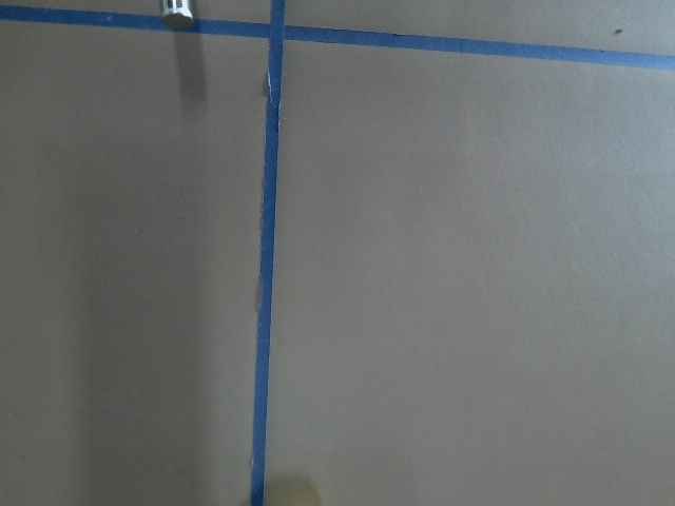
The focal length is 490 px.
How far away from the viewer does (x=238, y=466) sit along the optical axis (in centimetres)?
37.1

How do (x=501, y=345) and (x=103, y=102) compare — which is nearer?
(x=103, y=102)

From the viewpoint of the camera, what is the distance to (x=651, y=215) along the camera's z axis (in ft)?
1.26

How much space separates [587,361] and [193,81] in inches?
14.56

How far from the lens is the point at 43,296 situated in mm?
352

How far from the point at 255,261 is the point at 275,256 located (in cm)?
1.5

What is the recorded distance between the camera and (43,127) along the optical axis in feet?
1.13

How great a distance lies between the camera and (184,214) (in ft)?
1.17

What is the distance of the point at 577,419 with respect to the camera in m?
0.39

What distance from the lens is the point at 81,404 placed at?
1.177 ft

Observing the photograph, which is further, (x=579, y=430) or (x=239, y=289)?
(x=579, y=430)

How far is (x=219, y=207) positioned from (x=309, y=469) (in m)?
0.21

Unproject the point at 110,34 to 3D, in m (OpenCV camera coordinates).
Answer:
(-0.162, -0.154, 0.344)

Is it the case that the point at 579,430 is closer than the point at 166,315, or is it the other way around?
the point at 166,315

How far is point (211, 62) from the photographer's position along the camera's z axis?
0.35 metres

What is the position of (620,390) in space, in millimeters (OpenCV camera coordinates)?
(227, 112, 391)

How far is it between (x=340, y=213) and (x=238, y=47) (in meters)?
0.14

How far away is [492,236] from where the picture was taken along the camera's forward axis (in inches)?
14.77

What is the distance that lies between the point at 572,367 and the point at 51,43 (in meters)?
0.46

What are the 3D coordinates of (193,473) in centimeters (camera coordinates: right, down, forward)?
(-11.0, 16.8, 36.8)

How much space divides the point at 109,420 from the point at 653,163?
0.46 metres
